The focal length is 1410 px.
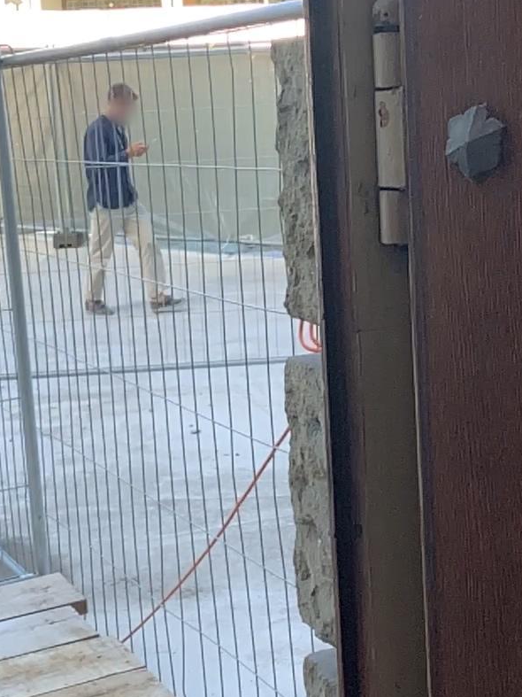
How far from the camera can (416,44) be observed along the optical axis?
1235mm

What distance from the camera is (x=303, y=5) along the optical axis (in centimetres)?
135

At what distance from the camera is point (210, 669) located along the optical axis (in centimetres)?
447

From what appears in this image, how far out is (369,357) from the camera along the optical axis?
4.46 feet

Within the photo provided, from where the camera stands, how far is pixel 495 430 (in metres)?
1.26

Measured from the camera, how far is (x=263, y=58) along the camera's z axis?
9.40 ft

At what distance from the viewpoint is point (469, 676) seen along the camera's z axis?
1341mm

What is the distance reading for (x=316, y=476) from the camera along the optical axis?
1452 mm

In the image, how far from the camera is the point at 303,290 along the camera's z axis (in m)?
1.40
